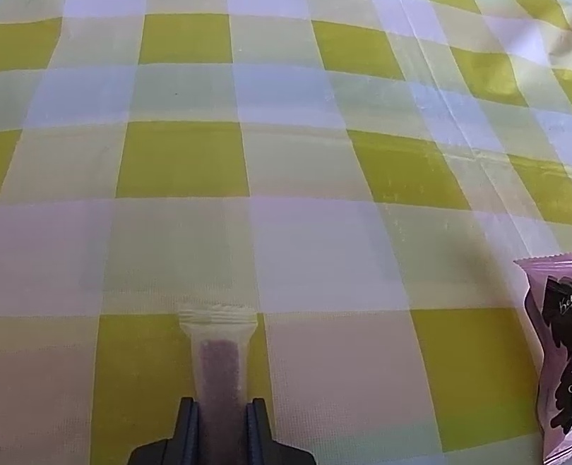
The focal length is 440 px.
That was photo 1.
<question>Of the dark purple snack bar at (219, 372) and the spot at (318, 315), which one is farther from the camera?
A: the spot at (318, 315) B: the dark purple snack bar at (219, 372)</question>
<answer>A</answer>
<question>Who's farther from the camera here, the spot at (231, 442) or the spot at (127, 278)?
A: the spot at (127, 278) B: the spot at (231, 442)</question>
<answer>A</answer>
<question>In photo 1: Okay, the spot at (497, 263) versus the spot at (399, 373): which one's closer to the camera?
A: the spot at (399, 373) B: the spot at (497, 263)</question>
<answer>A</answer>
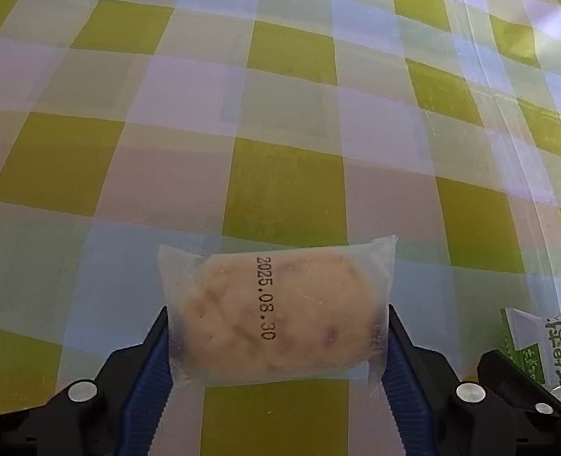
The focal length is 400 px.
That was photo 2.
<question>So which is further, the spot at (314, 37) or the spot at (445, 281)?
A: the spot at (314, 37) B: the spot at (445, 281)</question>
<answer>A</answer>
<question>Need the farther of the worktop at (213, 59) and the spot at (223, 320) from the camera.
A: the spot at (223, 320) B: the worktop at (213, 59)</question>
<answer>B</answer>
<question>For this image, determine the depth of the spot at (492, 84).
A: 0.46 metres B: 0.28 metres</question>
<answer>B</answer>
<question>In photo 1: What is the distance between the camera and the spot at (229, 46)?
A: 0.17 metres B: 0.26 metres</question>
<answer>B</answer>
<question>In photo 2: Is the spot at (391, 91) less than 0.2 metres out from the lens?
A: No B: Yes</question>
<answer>A</answer>
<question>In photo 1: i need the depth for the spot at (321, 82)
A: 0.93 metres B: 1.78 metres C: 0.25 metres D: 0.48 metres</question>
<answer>C</answer>
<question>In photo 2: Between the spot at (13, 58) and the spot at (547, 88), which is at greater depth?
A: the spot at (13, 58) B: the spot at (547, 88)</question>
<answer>B</answer>
